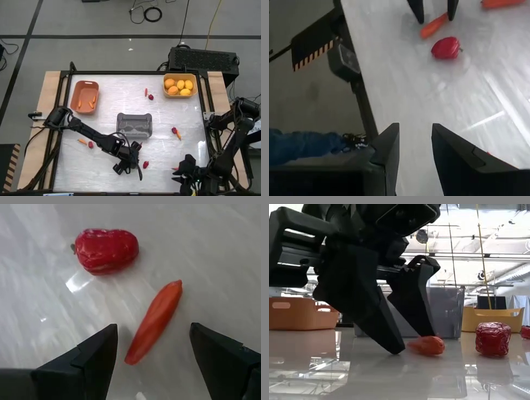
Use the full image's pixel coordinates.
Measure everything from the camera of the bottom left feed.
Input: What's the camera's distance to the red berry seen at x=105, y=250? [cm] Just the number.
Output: 10.5
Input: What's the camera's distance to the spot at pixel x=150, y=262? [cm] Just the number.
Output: 11.9
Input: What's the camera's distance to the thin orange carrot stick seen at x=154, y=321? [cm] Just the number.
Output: 10.4
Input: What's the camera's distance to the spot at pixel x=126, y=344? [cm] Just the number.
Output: 11.2
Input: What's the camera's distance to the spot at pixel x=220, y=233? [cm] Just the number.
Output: 11.4
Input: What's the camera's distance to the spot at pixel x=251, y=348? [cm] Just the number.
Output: 9.8
